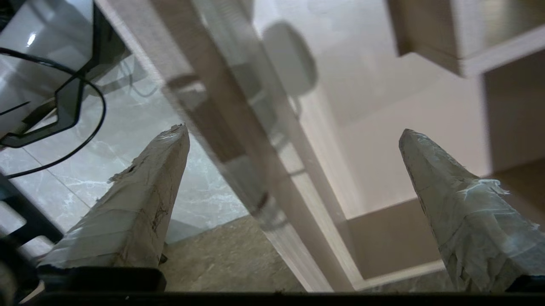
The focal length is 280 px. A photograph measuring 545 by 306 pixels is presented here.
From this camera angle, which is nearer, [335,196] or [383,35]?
[383,35]

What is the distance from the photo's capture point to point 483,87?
366mm

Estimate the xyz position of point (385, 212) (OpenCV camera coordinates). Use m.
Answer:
(0.192, 0.098, 0.471)

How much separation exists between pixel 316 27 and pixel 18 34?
0.389 m

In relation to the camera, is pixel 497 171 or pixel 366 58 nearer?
pixel 366 58

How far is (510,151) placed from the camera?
413 mm

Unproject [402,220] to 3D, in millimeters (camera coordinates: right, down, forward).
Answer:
(208, 105, 444)

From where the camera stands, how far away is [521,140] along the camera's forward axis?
40.4 centimetres

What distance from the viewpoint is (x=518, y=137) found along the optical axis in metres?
0.402

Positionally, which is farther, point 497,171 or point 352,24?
point 497,171

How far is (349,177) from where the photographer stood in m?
0.447

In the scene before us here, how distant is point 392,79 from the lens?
1.192ft

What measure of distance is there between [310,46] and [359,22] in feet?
0.207

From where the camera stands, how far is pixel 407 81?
1.195 ft

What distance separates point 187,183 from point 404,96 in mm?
611

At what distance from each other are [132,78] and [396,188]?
589mm

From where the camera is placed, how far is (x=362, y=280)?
0.399 m

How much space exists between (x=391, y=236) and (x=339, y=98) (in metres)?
0.232

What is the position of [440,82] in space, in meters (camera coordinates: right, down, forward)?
(0.222, -0.096, 0.364)

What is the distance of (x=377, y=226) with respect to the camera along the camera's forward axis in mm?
458

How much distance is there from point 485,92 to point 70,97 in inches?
23.49
